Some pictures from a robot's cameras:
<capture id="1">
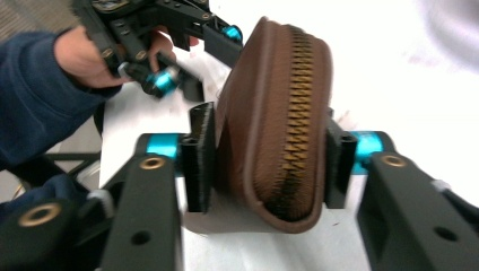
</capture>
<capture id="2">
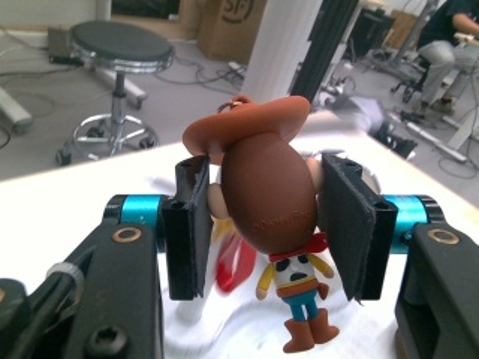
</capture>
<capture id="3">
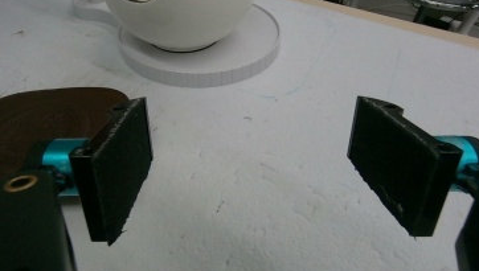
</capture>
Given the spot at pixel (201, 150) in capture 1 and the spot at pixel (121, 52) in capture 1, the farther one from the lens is the spot at pixel (121, 52) in capture 1.
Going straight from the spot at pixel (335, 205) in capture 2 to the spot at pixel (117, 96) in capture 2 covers 46 inches.
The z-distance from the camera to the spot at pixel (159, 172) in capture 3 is 7 inches.
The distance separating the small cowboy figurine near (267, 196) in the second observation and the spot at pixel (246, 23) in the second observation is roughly 105 inches.
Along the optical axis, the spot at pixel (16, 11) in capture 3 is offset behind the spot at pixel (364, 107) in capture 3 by 9 inches.
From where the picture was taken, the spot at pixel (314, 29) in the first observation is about 9 inches away.
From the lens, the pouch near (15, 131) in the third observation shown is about 7 inches away.
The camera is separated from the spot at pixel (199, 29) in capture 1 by 7 inches.
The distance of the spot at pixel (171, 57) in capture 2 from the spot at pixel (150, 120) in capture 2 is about 26 inches.
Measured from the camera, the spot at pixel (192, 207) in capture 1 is 3 inches away.
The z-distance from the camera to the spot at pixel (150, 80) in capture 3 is 10 inches.
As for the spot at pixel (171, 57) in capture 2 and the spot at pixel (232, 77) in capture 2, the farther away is the spot at pixel (232, 77) in capture 2.
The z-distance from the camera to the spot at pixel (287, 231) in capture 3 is 7 inches.
